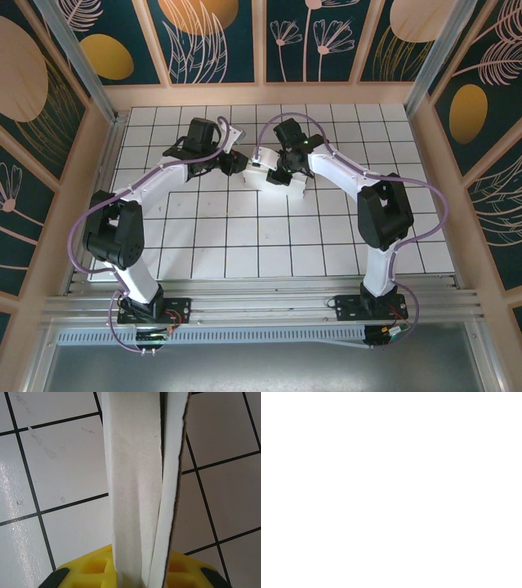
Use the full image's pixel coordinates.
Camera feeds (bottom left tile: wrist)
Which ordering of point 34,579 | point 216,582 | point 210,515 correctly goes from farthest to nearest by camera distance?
point 210,515
point 34,579
point 216,582

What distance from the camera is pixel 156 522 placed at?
0.062 meters

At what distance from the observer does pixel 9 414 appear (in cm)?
18.6

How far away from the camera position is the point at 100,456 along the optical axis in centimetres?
19.6

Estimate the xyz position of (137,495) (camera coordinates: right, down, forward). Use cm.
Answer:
(0.3, 0.1, 6.2)

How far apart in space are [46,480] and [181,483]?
0.164 m

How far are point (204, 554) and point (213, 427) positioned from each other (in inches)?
6.62

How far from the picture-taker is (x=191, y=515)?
205 millimetres

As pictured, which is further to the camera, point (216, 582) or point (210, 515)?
point (210, 515)

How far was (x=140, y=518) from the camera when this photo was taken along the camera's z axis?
6.2 cm

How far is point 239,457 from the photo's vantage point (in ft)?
0.712

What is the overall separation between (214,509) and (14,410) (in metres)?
0.274

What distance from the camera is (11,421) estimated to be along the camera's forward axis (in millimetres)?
186

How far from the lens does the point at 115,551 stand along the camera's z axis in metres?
0.064

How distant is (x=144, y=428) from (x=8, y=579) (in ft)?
0.719

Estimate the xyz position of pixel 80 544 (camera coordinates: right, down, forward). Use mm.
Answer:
(-59, 61, 188)

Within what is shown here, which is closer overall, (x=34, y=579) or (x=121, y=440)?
(x=121, y=440)
